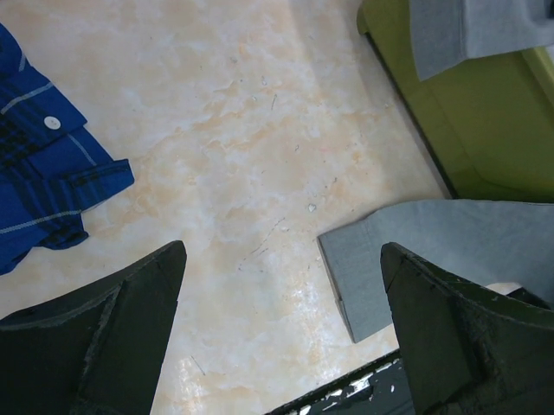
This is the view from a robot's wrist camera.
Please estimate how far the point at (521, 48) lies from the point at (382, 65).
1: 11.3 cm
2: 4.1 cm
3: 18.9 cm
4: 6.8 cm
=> 3
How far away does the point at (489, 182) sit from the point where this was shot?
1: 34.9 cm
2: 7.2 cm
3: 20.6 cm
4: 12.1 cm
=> 1
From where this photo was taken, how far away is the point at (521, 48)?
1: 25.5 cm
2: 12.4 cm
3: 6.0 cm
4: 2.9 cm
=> 1
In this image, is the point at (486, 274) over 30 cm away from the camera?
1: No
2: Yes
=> 2
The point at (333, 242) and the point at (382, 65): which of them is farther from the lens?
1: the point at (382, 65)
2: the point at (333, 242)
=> 1
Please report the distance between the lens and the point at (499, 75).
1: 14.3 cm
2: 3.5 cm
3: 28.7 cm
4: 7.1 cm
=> 3
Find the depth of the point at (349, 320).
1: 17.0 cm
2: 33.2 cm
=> 2
